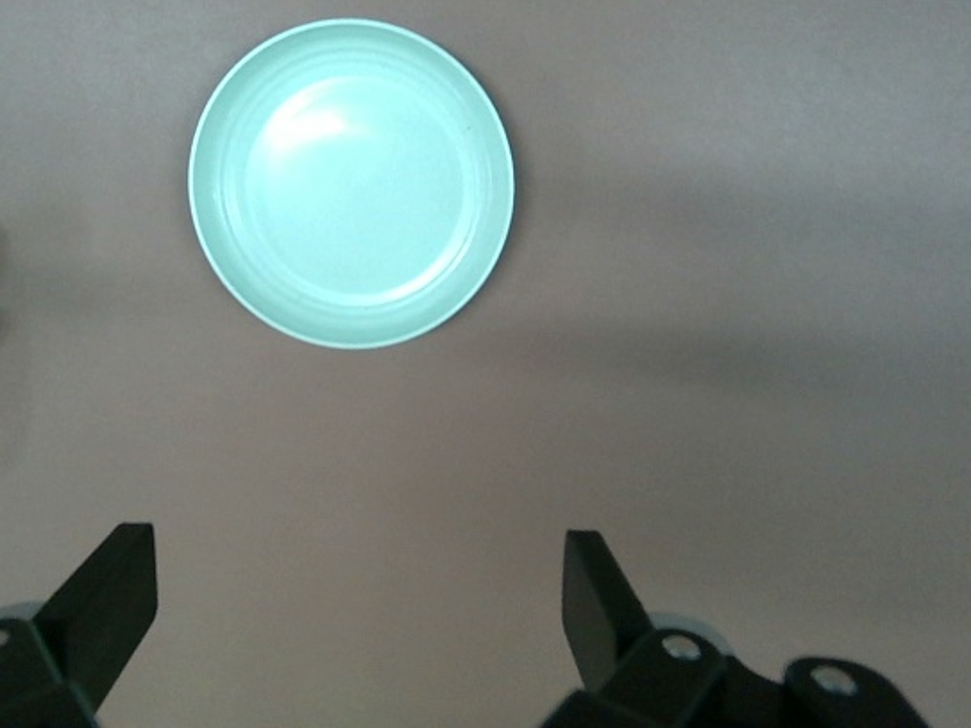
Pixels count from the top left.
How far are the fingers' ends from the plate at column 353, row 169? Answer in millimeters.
around 311 millimetres
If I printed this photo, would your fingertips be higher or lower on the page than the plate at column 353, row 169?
lower
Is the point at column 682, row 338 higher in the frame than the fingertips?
yes
